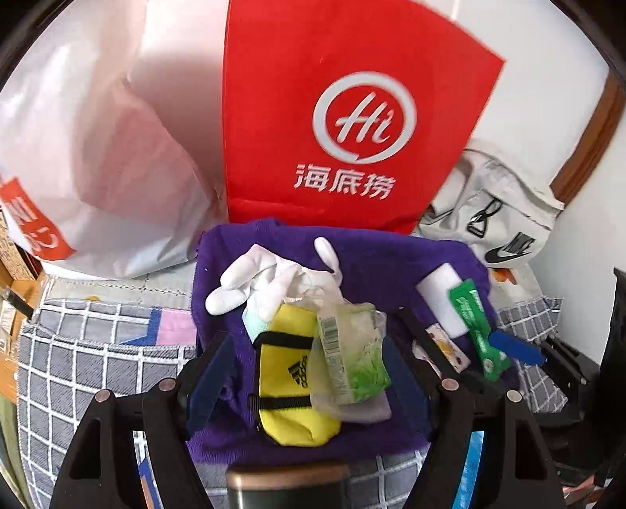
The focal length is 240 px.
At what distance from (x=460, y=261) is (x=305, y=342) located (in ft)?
0.797

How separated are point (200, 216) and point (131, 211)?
3.57 inches

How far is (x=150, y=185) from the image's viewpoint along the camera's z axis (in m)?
0.152

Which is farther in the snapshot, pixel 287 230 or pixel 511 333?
pixel 511 333

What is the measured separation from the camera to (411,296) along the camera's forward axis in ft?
0.874

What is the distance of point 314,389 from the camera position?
0.152m

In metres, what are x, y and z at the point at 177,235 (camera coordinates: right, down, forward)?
(-0.128, -0.020, 0.206)

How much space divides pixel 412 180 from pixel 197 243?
0.230m

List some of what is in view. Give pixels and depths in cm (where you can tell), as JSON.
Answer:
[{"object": "green tissue pack", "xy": [352, 353], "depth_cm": 16.6}, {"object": "white plastic bag", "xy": [94, 175]}, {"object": "white glove", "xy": [249, 282], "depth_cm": 19.3}, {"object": "red paper bag", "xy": [332, 95], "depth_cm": 15.4}, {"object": "yellow pouch", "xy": [285, 377], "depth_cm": 15.5}, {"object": "purple towel", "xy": [392, 258], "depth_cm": 28.2}]

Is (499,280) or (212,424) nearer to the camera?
(212,424)

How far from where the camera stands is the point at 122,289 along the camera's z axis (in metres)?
0.196

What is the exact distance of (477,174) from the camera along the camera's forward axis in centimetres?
24.1

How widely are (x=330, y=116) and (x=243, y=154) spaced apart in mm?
80

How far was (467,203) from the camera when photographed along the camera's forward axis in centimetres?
27.8

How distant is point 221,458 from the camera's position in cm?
11.3

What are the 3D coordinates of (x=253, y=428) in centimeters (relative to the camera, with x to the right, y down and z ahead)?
(-4.4, 12.9, 14.4)

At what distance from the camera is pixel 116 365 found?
153 mm

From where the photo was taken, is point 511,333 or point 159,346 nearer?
point 159,346
